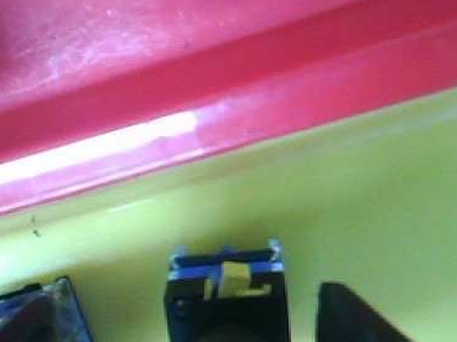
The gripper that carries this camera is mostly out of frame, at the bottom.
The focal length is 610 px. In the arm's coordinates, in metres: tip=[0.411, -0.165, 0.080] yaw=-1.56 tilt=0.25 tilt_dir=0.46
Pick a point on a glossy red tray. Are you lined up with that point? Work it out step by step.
Glossy red tray: pixel (182, 25)
Going straight down, the gripper lands at: (196, 338)
Gap right in the image: about -0.007 m
Gap up in the image: about 0.064 m
Image right, in the arm's axes = (cos(yaw), sin(yaw)) = (cos(-1.56), sin(-1.56)) = (0.011, -1.000)
Image up, in the arm's axes = (-sin(yaw), cos(yaw)) = (1.000, 0.011)
Move = gap right * image right + gap up * image up = -0.007 * (0.011, -1.000) + 0.064 * (1.000, 0.011) = (0.064, 0.008) m
New position = tip + move = (0.411, -0.165) + (0.064, 0.008) = (0.475, -0.157) m
Length of the move = sqrt(0.064^2 + 0.008^2) = 0.064 m
Lined up (within 0.02 m)? 0.064 >= 0.02, so no
